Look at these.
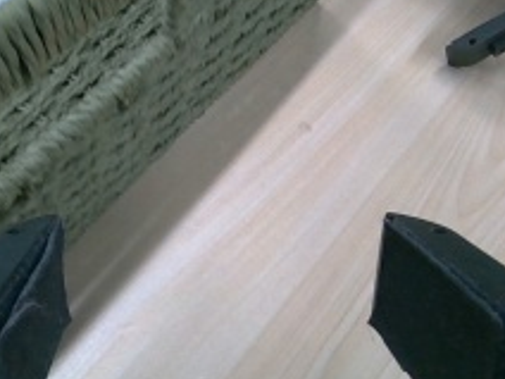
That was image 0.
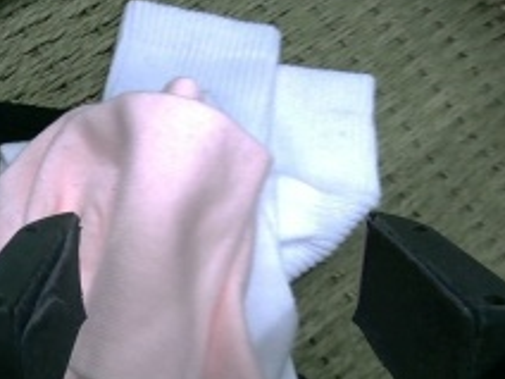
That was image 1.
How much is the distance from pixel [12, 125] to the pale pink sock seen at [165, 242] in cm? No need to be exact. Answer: 10 cm
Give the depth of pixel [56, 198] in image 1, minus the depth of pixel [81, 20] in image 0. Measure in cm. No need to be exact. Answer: 6 cm
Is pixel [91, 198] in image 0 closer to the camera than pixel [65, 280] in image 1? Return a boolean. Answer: false
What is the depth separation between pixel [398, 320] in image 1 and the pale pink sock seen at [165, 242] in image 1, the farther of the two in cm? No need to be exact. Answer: 5 cm
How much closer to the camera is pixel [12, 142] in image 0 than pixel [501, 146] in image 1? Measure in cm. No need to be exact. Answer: 8 cm
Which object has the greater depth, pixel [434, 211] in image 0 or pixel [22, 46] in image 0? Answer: pixel [434, 211] in image 0
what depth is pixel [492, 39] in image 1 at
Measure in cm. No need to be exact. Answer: 29 cm
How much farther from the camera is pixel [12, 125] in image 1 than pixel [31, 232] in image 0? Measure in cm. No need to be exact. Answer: 11 cm
